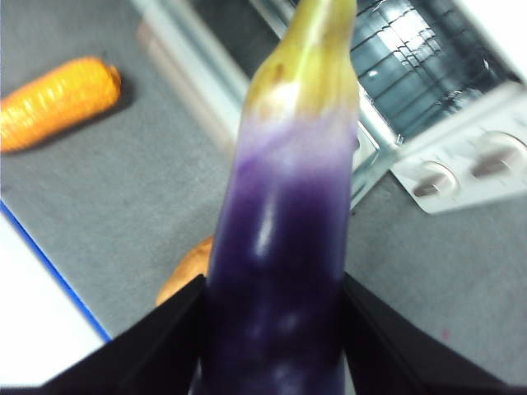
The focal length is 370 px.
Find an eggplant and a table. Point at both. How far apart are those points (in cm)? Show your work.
Eggplant: at (284, 206), depth ≈ 9.0 cm
Table: at (123, 188), depth ≈ 35.0 cm
Difference across the image ≈ 14.1 cm
Depth difference = 35.0 - 9.0 = 26.0 cm
Distance = sqrt(difference across the image^2 + depth difference^2) = sqrt(14.1^2 + 26.0^2) = 29.6 cm
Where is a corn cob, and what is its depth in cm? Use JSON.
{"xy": [58, 98], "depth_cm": 31.8}
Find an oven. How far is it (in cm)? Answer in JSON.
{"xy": [461, 165], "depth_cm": 30.4}
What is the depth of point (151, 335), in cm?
8.3
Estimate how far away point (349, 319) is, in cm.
10.0
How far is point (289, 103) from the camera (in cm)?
9.4
